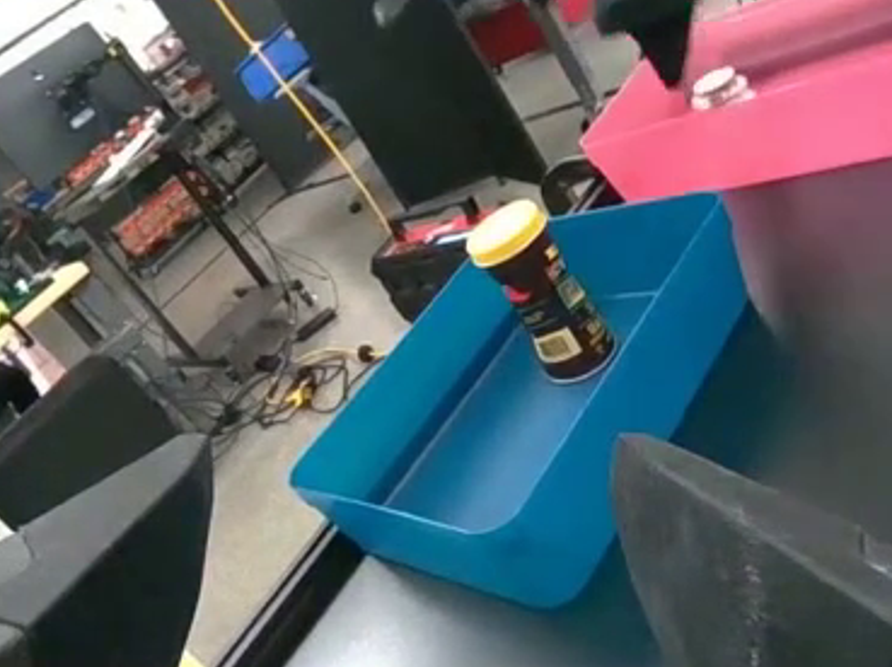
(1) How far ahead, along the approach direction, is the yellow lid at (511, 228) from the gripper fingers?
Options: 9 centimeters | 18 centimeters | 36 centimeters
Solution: 36 centimeters
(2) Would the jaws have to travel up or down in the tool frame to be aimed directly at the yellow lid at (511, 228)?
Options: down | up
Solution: down
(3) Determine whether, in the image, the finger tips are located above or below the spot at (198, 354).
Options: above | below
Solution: below
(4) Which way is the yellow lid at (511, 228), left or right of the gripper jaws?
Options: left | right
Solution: right
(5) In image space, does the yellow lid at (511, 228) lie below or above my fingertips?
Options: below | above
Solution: above
